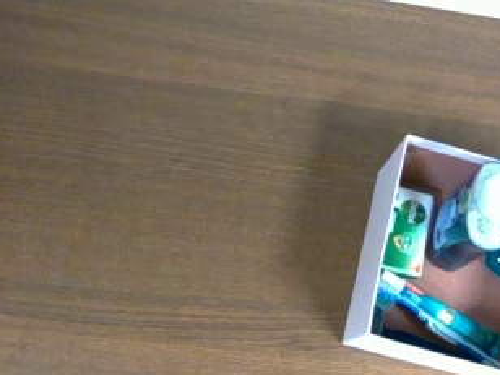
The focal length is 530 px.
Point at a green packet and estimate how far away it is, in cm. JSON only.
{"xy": [413, 202], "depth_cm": 53.8}
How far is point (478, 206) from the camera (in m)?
0.456
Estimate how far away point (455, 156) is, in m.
0.493
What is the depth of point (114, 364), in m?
0.495
